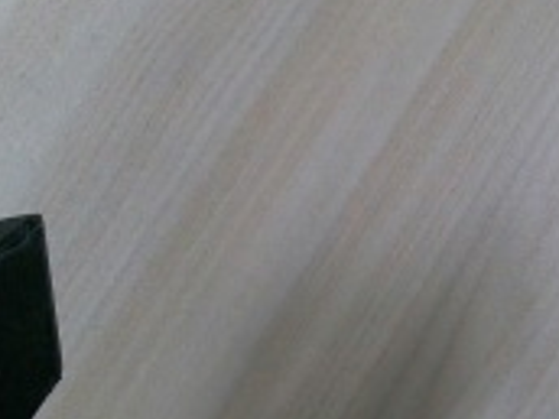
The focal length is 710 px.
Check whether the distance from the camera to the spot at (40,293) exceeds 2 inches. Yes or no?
yes
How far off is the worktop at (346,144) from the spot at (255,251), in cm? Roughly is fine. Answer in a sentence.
In the real scene, the spot at (255,251) and the worktop at (346,144) are separated by 3 centimetres, point to point.
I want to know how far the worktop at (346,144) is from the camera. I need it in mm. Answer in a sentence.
The estimated depth of the worktop at (346,144) from the camera is 152 millimetres.
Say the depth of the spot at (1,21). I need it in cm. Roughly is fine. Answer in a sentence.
From the viewpoint of this photo, the spot at (1,21) is 16 centimetres away.
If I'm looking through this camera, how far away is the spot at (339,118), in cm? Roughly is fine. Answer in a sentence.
The range from the camera to the spot at (339,118) is 15 centimetres.
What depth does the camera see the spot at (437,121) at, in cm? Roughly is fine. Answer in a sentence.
The estimated depth of the spot at (437,121) from the camera is 15 centimetres.
